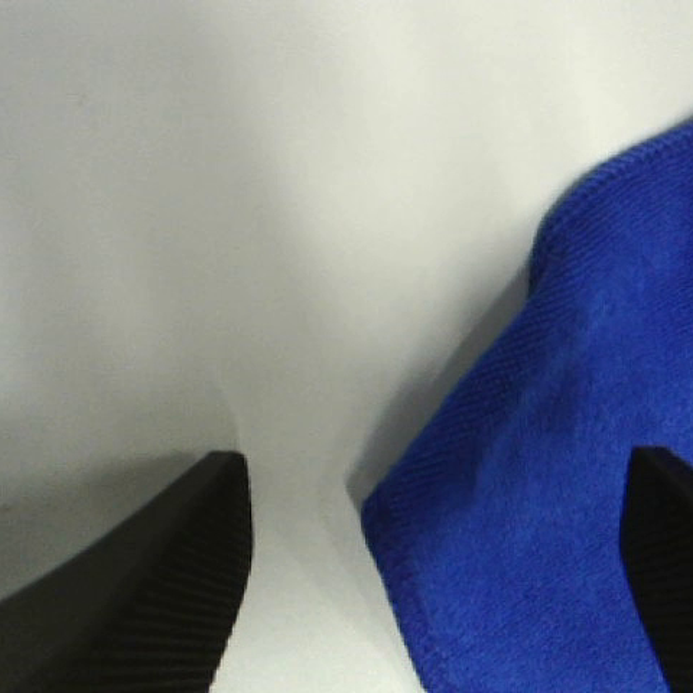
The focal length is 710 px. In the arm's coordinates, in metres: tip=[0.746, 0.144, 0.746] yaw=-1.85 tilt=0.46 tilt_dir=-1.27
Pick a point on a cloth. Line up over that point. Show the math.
Cloth: pixel (667, 389)
Spot straight below the gripper: (400, 473)
Gap right in the picture ≈ 0.064 m
Gap up in the picture ≈ 0.011 m
Picture right, in the arm's axes = (cos(yaw), sin(yaw)) = (cos(-1.85), sin(-1.85)) = (-0.276, -0.961)
Picture up, in the arm's axes = (-sin(yaw), cos(yaw)) = (0.961, -0.276)
Move = gap right × picture right + gap up × picture up = 0.064 × (-0.276, -0.961) + 0.011 × (0.961, -0.276) = (-0.007, -0.065) m
New position = tip + move = (0.746, 0.144) + (-0.007, -0.065) = (0.739, 0.079) m
Distance to move = √((-0.007)² + (-0.065)²) = 0.065 m
Already lined up (within 0.02 m)? 0.065 ≥ 0.02, so no
